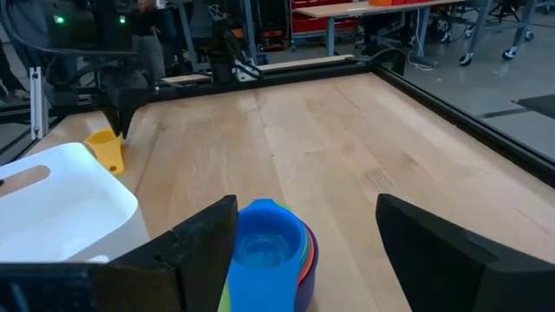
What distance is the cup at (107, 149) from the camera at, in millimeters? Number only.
447
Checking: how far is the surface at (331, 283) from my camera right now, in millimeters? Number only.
245
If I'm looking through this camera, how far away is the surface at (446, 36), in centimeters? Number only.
379.7
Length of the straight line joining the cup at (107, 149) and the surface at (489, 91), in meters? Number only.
3.092
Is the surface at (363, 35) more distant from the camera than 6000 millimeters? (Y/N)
N.
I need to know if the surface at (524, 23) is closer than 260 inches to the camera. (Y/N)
Y.
